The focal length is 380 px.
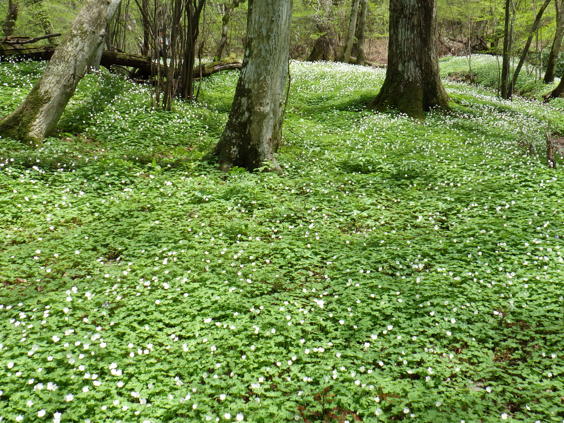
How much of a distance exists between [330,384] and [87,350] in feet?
6.96

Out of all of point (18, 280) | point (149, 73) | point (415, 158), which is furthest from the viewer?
point (149, 73)

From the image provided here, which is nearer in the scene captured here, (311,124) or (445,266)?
(445,266)

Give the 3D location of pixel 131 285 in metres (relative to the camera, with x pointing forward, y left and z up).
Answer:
(4.21, 1.65, -0.82)

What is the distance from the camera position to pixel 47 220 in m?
5.33

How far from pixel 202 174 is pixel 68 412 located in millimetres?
4681

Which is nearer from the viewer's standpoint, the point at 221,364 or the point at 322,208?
the point at 221,364

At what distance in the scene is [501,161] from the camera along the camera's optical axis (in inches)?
292

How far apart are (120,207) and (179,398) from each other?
3.65 m

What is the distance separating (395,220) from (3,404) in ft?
16.3

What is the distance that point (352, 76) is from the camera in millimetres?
17434

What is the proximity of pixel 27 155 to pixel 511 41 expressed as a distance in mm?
17167

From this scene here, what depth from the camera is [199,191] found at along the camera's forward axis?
6285mm

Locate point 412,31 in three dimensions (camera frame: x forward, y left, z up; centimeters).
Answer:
(1028, -356, 493)

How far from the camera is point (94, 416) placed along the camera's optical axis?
279 cm

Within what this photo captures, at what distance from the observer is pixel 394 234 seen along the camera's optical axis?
539cm

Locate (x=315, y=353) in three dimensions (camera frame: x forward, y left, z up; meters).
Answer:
(3.46, -0.31, -1.30)

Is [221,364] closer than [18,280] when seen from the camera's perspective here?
Yes

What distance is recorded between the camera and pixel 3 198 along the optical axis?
18.3ft

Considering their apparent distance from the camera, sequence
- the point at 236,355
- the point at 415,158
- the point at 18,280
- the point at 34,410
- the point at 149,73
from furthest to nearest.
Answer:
the point at 149,73
the point at 415,158
the point at 18,280
the point at 236,355
the point at 34,410

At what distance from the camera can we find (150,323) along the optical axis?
3.68 m

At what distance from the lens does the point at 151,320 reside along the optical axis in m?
3.72

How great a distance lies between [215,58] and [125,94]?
380 inches
